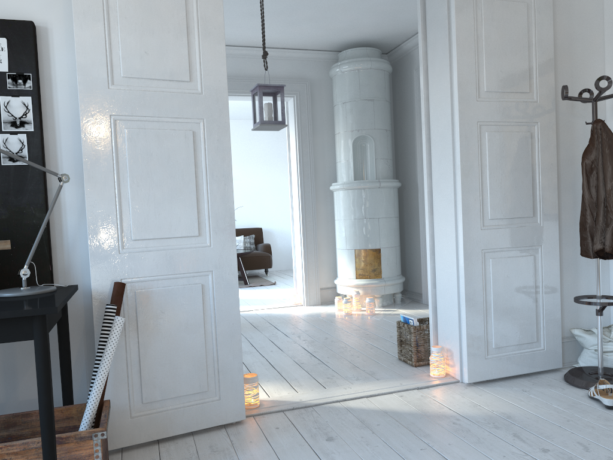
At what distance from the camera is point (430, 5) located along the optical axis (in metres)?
3.15

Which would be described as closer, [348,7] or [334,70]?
[348,7]

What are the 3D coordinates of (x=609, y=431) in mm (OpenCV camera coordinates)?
(1329, 842, 2331)

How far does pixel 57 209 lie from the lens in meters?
2.40

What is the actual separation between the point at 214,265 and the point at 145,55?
1.00 meters

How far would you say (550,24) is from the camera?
10.2 feet

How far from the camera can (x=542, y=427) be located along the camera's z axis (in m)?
2.41

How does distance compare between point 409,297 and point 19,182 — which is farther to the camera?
point 409,297

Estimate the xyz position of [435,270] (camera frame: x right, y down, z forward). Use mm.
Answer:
(807, 192, 3322)

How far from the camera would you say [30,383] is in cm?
239

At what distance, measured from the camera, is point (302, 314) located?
215 inches

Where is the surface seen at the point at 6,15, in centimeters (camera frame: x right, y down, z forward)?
(-131, -98, 231)

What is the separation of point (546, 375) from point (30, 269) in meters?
2.83

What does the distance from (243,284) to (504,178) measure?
557cm

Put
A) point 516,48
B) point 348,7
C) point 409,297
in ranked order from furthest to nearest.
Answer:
point 409,297, point 348,7, point 516,48

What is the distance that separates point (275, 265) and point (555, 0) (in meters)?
7.32

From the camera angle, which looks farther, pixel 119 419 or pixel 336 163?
pixel 336 163

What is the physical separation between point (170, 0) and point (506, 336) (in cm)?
251

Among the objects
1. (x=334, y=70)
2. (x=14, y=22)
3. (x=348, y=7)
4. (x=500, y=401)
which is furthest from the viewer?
(x=334, y=70)

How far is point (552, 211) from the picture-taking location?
3.14m

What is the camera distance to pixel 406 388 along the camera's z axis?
9.82 feet

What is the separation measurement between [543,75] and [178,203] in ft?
7.31

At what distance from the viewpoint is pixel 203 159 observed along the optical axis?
2501mm
